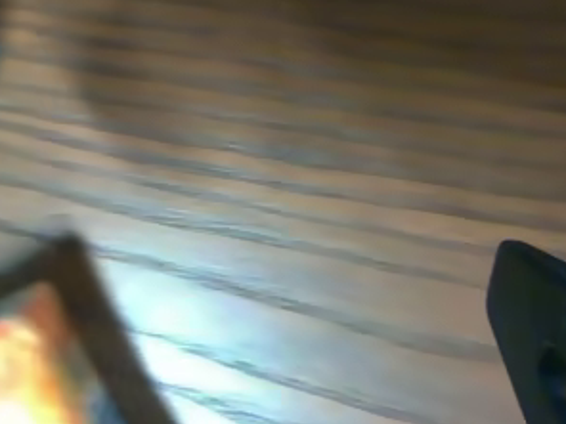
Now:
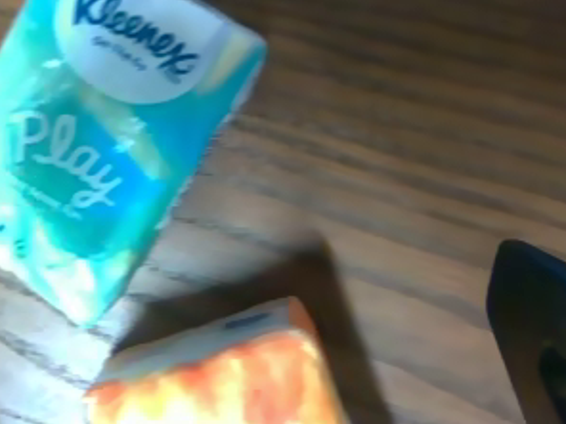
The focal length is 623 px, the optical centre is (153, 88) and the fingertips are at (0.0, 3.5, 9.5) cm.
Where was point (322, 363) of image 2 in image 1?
[46, 347]
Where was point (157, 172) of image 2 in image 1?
out of view
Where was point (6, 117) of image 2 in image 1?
out of view
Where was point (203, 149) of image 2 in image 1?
out of view
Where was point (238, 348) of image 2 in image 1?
out of view
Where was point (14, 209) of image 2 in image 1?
out of view
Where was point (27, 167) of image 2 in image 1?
out of view
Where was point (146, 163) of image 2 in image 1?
out of view
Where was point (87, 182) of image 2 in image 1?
out of view
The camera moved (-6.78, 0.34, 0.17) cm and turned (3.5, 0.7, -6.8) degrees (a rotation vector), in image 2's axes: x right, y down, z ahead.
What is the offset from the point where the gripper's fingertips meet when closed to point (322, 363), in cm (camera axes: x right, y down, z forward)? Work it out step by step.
In image 1: (46, 347)
Lens distortion: small
Corrected for the turn = (46, 347) rotated by (-3.5, -0.7, 6.8) degrees = (2, 378)
Shift in x = 2 - 322 = -320 px
Pixels from centre = 2 - 153 = -151 px
Depth = (focal length * move right - pixels from centre * move ahead) / shift = (623 * (-6.78) - (-151) * 0.17) / (-320) = (-4223.94 - (-25.67)) / (-320) = -4198.27 / (-320) = 13.1 cm
Right of the camera = (x - centre x) * depth / focal length = (322 - 153) * 13.1 / 623 = 3.6 cm
Down from the camera = (y - centre y) * depth / focal length = (363 - 88) * 13.1 / 623 = 5.8 cm
Offset = (right, down, depth) - fingertips = (3.6, 5.8, 13.1) - (0.0, 3.5, 9.5) = (3.6, 2.3, 3.6) cm
Between the fingers? no
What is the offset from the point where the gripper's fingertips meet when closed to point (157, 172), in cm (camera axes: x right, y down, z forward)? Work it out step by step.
In image 1: out of view, so can't triangulate
Depth by eye ~ 13.1 cm
Right of the camera = (x - centre x) * depth / focal length = (157 - 153) * 13.1 / 623 = 0.1 cm
Down from the camera = (y - centre y) * depth / focal length = (172 - 88) * 13.1 / 623 = 1.8 cm
Offset = (right, down, depth) - fingertips = (0.1, 1.8, 13.1) - (0.0, 3.5, 9.5) = (0.1, -1.7, 3.6) cm
Between the fingers? no
